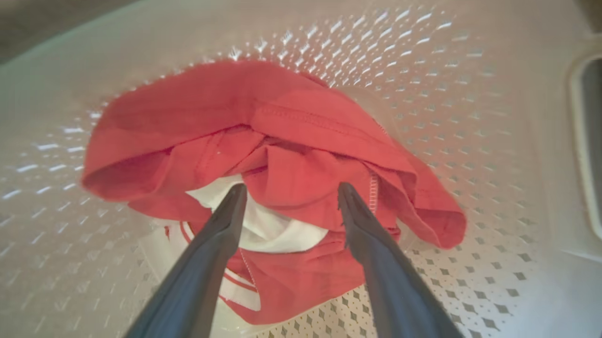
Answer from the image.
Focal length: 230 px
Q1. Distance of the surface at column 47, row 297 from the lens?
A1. The depth is 10.4 cm.

